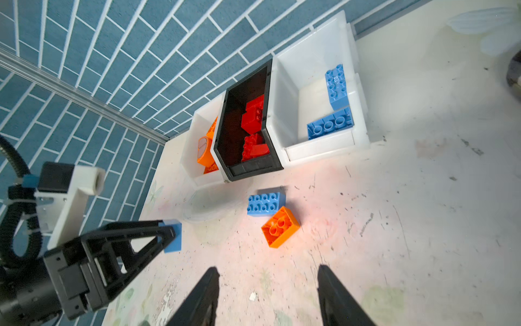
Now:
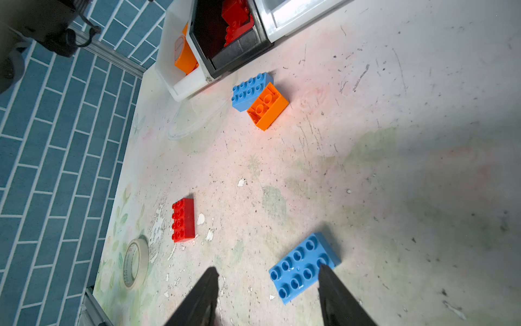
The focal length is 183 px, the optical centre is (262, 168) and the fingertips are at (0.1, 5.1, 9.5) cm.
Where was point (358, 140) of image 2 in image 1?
[367, 291]
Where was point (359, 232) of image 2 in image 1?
out of view
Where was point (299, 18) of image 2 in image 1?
[309, 158]
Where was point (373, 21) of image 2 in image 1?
[374, 172]
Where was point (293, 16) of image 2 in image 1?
[303, 156]
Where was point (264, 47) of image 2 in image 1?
[278, 168]
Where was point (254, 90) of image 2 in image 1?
[268, 208]
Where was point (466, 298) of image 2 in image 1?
out of view
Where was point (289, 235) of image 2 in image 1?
out of view
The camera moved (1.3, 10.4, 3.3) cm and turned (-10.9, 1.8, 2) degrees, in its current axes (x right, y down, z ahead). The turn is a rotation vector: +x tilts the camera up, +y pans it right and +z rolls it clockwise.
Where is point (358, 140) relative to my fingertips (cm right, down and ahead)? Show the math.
Match in image 1: (367, 291)
Lens distortion: small, but non-square pixels can throw off triangulation
Depth ≈ 18.2 cm
Right of the camera ≈ 9.5 cm
Down from the camera ≈ -2.6 cm
From the fingertips = (right, down, depth) - fingertips = (9.5, -2.6, 18.2) - (0.1, 5.1, 9.5) = (9.4, -7.7, 8.7) cm
Between the fingers? no
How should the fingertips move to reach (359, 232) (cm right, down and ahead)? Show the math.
Match in image 1: out of view, so can't triangulate
Depth ≈ 16.5 cm
Right of the camera ≈ 8.7 cm
Down from the camera ≈ 5.3 cm
From the fingertips = (right, down, depth) - fingertips = (8.7, 5.3, 16.5) - (0.1, 5.1, 9.5) = (8.6, 0.2, 7.0) cm
Between the fingers? no
